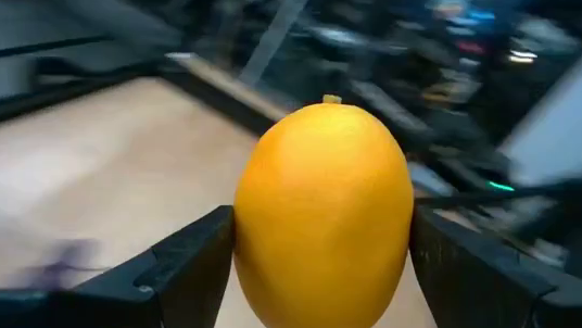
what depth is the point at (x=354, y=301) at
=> 92 millimeters
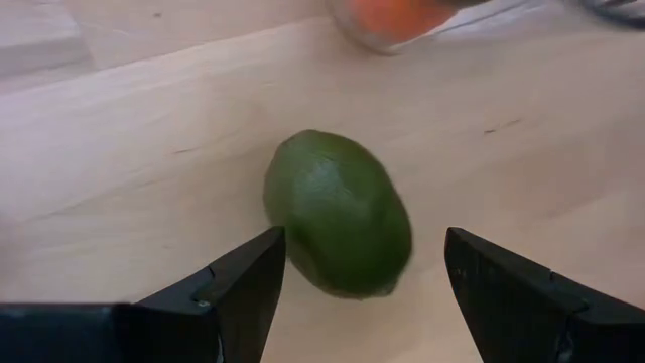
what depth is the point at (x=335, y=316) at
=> 183 millimeters
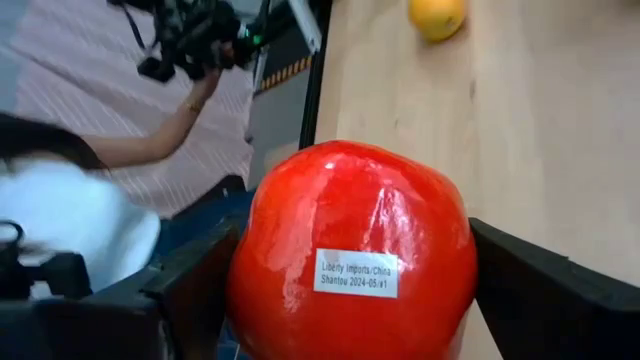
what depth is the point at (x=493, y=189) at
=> 284 millimeters
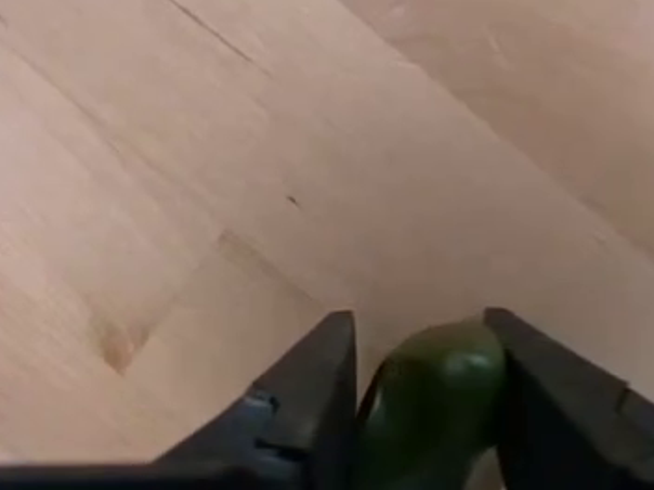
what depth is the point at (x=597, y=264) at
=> 96 millimeters
